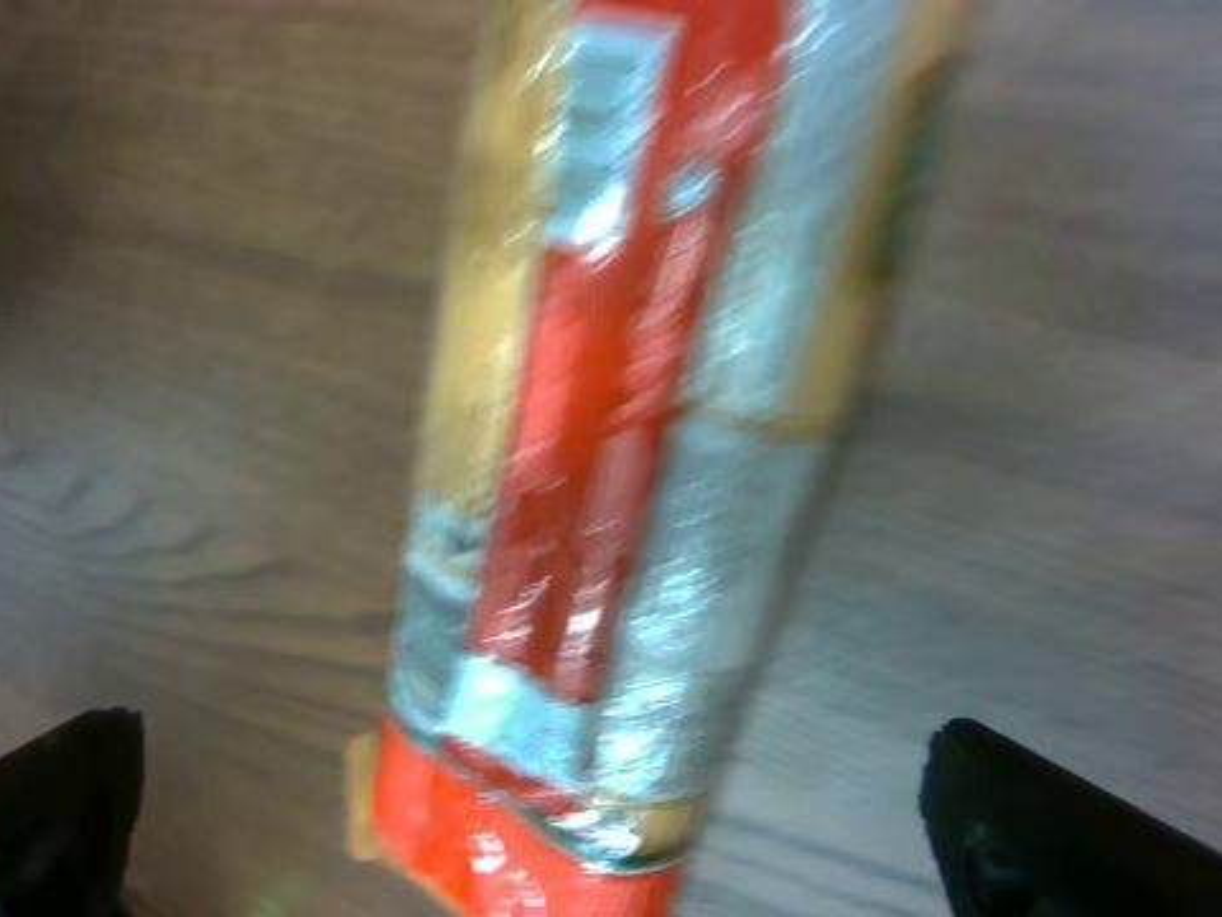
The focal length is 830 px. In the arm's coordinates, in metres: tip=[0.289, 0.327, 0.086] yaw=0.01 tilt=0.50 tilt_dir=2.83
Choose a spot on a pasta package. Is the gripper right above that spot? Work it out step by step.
Pasta package: pixel (693, 149)
Where the gripper would land: (699, 564)
Error right in the picture ≈ -0.002 m
Error up in the picture ≈ 0.070 m
Picture right, in the arm's axes = (cos(yaw), sin(yaw)) = (cos(0.01), sin(0.01)) = (1.000, 0.010)
Picture up, in the arm's axes = (-sin(yaw), cos(yaw)) = (-0.010, 1.000)
Move = error right × picture right + error up × picture up = -0.002 × (1.000, 0.010) + 0.070 × (-0.010, 1.000) = (-0.003, 0.070) m
Target = tip + move = (0.289, 0.327) + (-0.003, 0.070) = (0.286, 0.397) m
Distance to move = √((-0.003)² + 0.070²) = 0.070 m
Lined up (within 0.02 m)? 0.070 ≥ 0.02, so no
